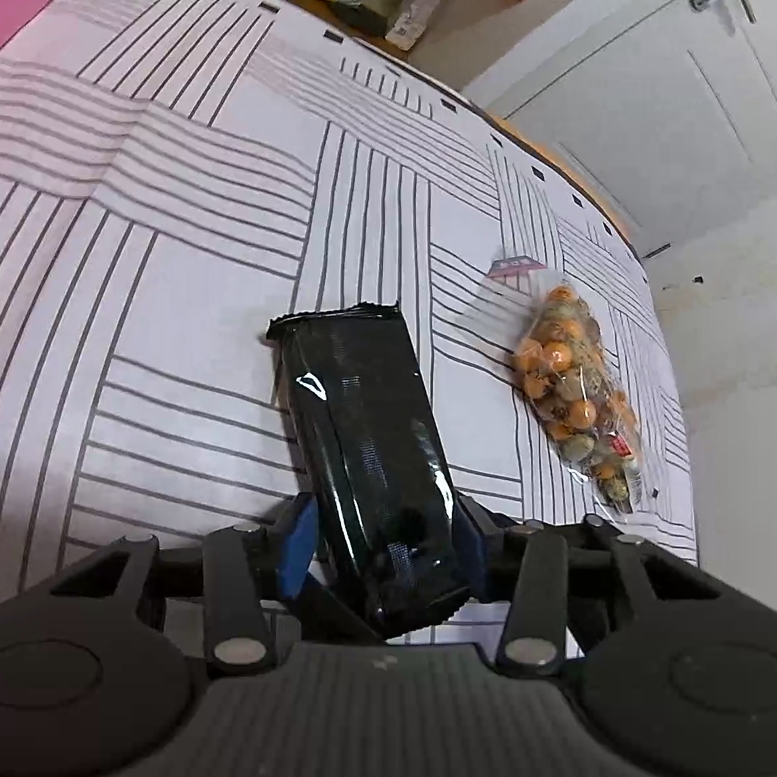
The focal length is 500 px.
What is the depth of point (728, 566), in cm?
113.1
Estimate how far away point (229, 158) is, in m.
0.196
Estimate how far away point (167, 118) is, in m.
0.182
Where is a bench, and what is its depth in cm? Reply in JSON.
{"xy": [178, 249], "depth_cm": 16.7}
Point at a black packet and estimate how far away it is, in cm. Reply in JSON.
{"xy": [370, 448], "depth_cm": 15.8}
